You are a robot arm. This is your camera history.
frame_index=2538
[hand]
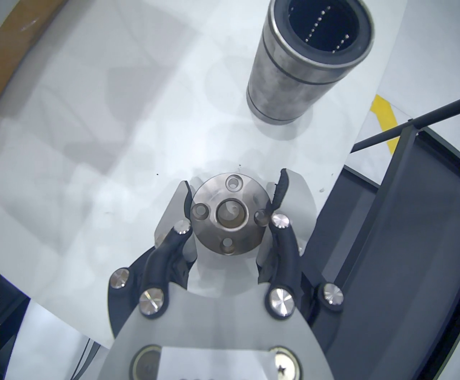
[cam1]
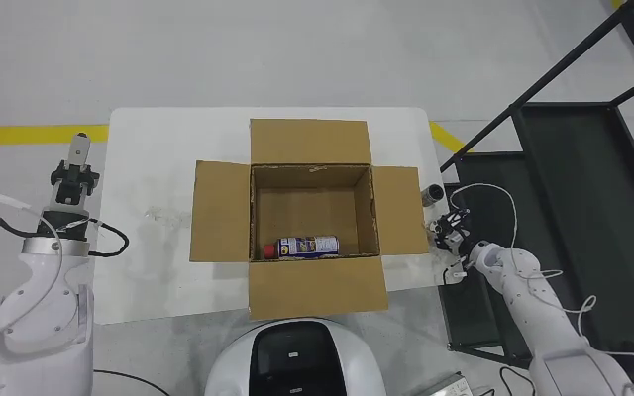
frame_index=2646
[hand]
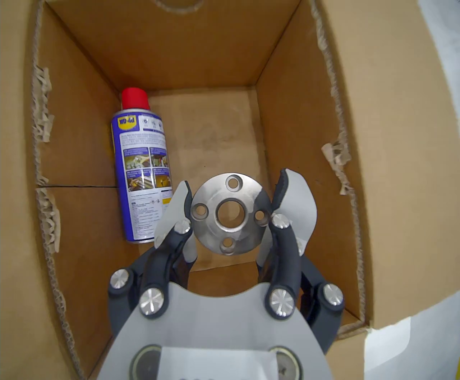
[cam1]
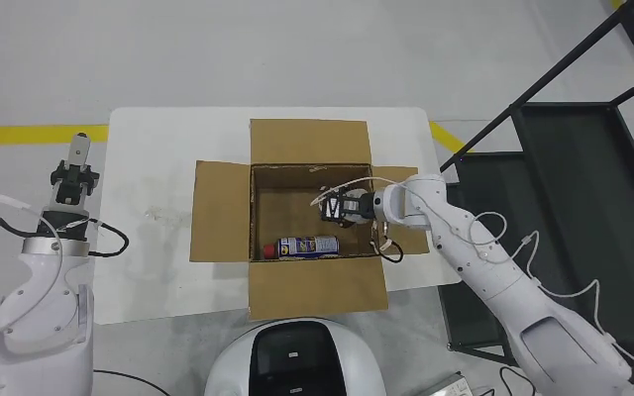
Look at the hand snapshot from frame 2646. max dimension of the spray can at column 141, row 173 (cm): 19.1
